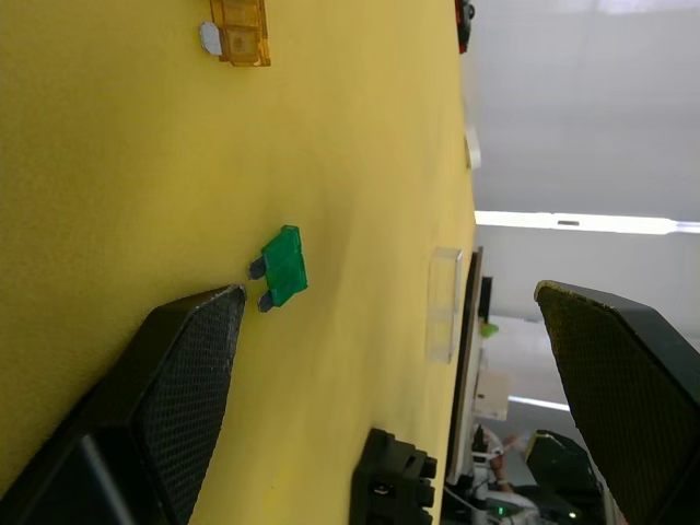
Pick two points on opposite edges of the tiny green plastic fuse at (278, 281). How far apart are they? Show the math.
True span: about 1.8 cm
Opposite edges: (272, 238), (282, 305)
Span in pixels = sqrt((282 - 272)^2 + (305 - 238)^2) = 68 px
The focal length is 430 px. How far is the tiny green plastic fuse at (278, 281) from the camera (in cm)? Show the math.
Distance = focal length * true span / span in pixels = 430 * 1.8 / 68 = 11.4 cm
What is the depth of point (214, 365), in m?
0.08
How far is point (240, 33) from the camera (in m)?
0.09
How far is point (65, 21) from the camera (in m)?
0.06
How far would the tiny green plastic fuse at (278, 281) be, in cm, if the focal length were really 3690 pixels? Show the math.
Distance = focal length * true span / span in pixels = 3690 * 1.8 / 68 = 97.7 cm
